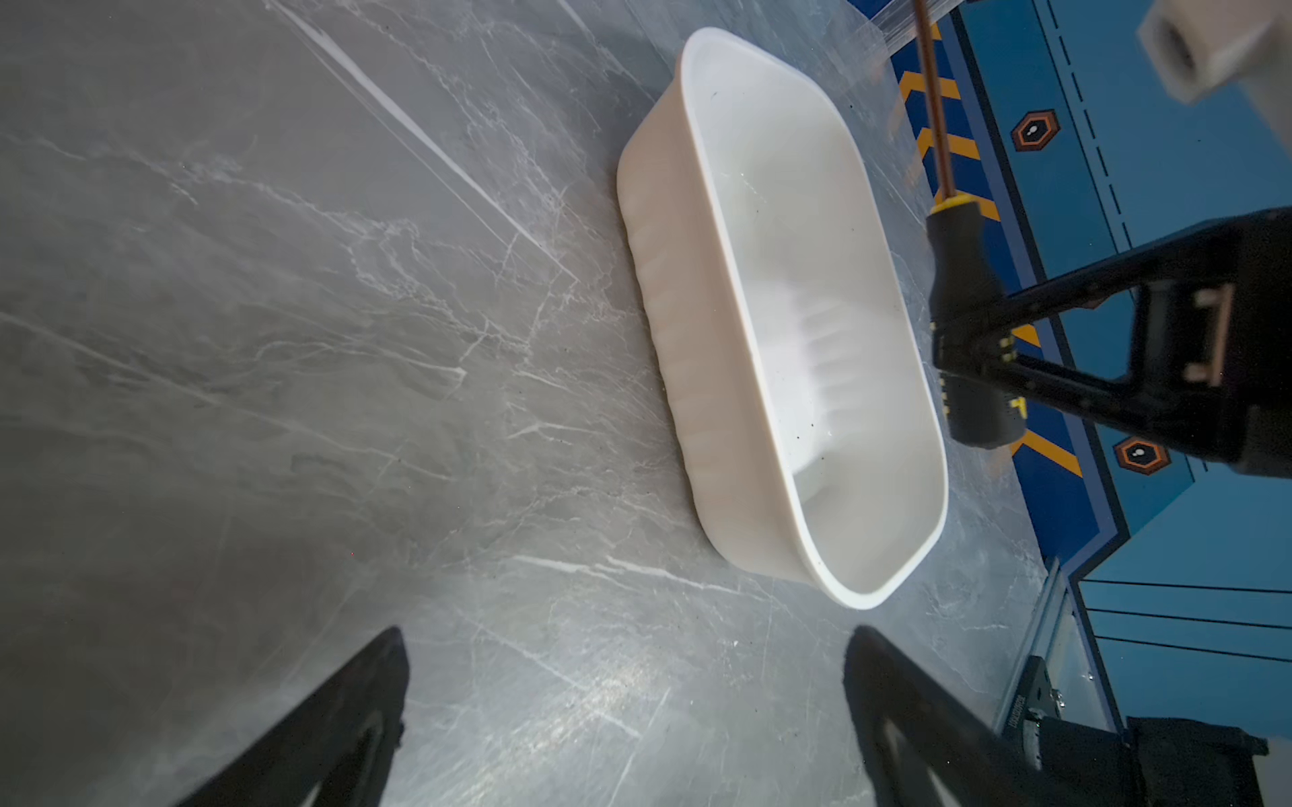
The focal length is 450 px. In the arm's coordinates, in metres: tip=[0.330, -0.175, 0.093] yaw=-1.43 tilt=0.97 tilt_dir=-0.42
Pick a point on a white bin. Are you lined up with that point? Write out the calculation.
White bin: at (805, 415)
Where the gripper would land, going straight down: (498, 613)
Error right in the image ≈ 0.191 m
Error up in the image ≈ 0.095 m
Image right, in the arm's axes = (cos(yaw), sin(yaw)) = (cos(-1.43), sin(-1.43)) = (0.140, -0.990)
Image up, in the arm's axes = (-sin(yaw), cos(yaw)) = (0.990, 0.140)
Move = error right · image right + error up · image up = 0.191 · (0.140, -0.990) + 0.095 · (0.990, 0.140) = (0.121, -0.176) m
Goal = tip + move = (0.330, -0.175) + (0.121, -0.176) = (0.451, -0.351) m
Length of the move = √(0.121² + (-0.176)²) = 0.214 m
Lined up (within 0.02 m)? 0.214 ≥ 0.02, so no
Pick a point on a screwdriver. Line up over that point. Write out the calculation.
Screwdriver: at (984, 413)
Where the gripper would land, going straight down: (498, 613)
Error right in the image ≈ 0.160 m
Error up in the image ≈ 0.069 m
Image right, in the arm's axes = (cos(yaw), sin(yaw)) = (cos(-1.43), sin(-1.43)) = (0.140, -0.990)
Image up, in the arm's axes = (-sin(yaw), cos(yaw)) = (0.990, 0.140)
Move = error right · image right + error up · image up = 0.160 · (0.140, -0.990) + 0.069 · (0.990, 0.140) = (0.091, -0.149) m
Goal = tip + move = (0.330, -0.175) + (0.091, -0.149) = (0.421, -0.324) m
Length of the move = √(0.091² + (-0.149)²) = 0.175 m
Lined up before moving (within 0.02 m)? 0.175 ≥ 0.02, so no
